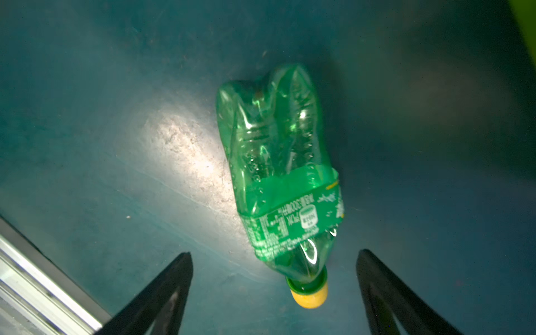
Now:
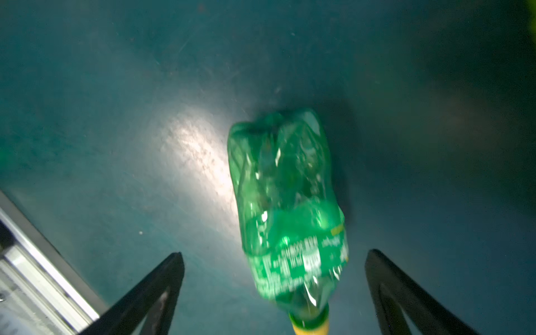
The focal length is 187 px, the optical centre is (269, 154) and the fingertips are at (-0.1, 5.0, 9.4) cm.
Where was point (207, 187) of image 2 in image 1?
[196, 162]
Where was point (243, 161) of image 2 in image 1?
[234, 116]
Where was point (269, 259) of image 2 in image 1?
[266, 219]
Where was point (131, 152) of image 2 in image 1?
[112, 131]
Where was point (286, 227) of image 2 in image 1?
[281, 187]
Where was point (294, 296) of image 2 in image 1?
[292, 259]
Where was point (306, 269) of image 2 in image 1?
[304, 228]
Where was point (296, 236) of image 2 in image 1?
[292, 195]
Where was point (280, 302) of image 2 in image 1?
[279, 265]
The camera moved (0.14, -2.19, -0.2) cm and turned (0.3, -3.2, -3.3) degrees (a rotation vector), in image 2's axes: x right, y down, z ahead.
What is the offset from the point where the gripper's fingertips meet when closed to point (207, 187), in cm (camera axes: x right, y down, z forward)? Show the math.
Match in image 1: (196, 162)
Lens distortion: small
Corrected for the turn = (196, 162) rotated by (-0.3, 3.2, 3.3) degrees = (207, 159)
Shift in y = 159 - 187 = -28 px
Pixels from centre = 159 - 154 = 5 px
Depth = (focal length · move down - pixels from centre · move ahead) / shift = (187 · (-2.19) - 5 · (-0.2)) / (-28) = (-409.53 - (-1)) / (-28) = -408.53 / (-28) = 14.6 cm
Right of the camera ≈ -4.9 cm
Down from the camera ≈ 2.4 cm
From the fingertips = (right, down, depth) - fingertips = (-4.9, 2.4, 14.6) - (-0.1, 5.0, 9.4) = (-4.8, -2.6, 5.2) cm
Between the fingers? no
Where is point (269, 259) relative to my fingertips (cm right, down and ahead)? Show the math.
Match in image 1: (266, 219)
Lens distortion: small
Corrected for the turn = (266, 219) rotated by (-0.3, 3.2, 3.3) degrees = (273, 220)
Shift in y = 220 - 259 = -39 px
Pixels from centre = 220 - 154 = 66 px
Depth = (focal length · move down - pixels from centre · move ahead) / shift = (187 · (-2.19) - 66 · (-0.2)) / (-39) = (-409.53 - (-13.2)) / (-39) = -396.33 / (-39) = 10.2 cm
Right of the camera ≈ 0.0 cm
Down from the camera ≈ 5.4 cm
From the fingertips = (right, down, depth) - fingertips = (0.0, 5.4, 10.2) - (-0.1, 5.0, 9.4) = (0.1, 0.4, 0.8) cm
Between the fingers? maybe
